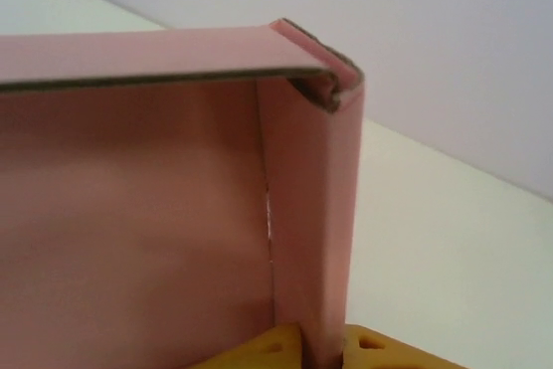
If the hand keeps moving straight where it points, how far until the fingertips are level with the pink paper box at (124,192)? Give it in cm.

2.6 cm.

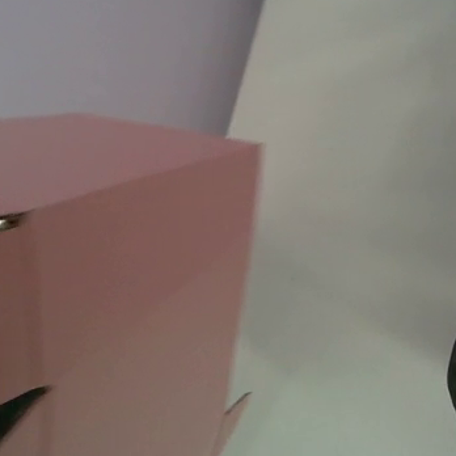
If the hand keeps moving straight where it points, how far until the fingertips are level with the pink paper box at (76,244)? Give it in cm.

3.0 cm.

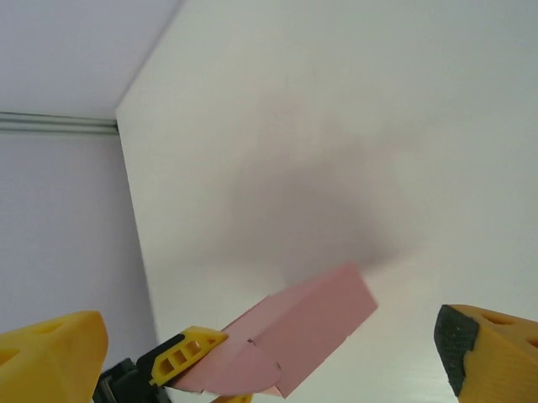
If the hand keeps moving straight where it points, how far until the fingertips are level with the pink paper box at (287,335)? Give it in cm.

8.6 cm.

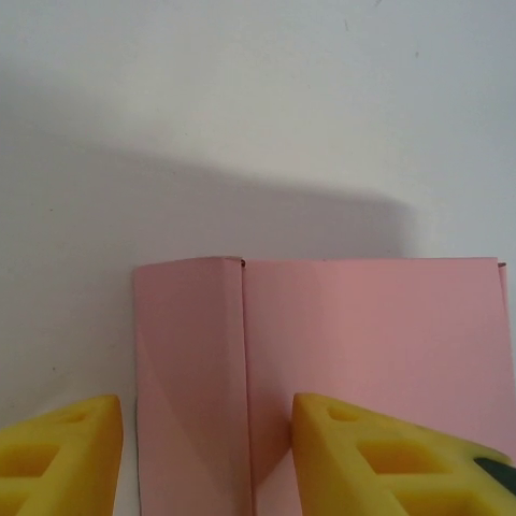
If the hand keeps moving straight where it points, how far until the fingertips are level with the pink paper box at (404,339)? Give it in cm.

3.2 cm.

